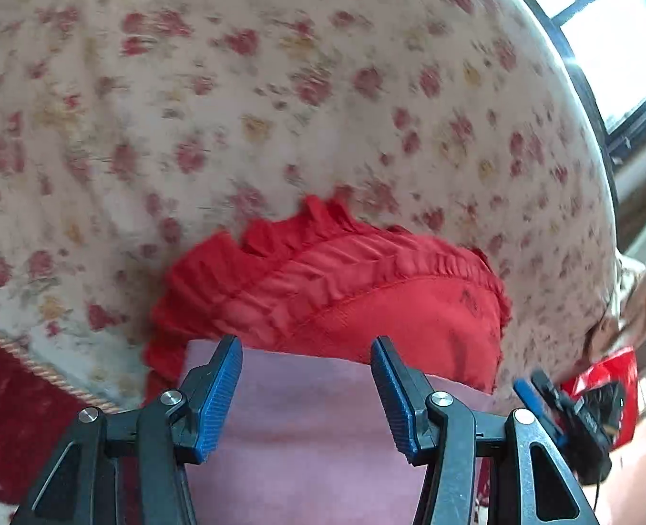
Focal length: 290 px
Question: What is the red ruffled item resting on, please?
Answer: It appears to be resting on pale fabric printed with flowers.

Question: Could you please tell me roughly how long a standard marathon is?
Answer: About 42.2 kilometres.

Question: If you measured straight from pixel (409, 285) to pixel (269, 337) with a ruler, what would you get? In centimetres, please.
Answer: 10.3 centimeters

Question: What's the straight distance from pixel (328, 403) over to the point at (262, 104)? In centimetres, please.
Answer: 22.4 centimeters

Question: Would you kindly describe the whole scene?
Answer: Two black gripper jaws with blue pads reach toward a light purple piece of fabric and a ruffled red cloth item. Behind them is a large expanse of pale fabric with a floral print. Part of a window shows in the upper right, and a black and blue tool-like object and something shiny and red are at the right.

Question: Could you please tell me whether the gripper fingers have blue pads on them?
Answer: Yes, they have blue pads.

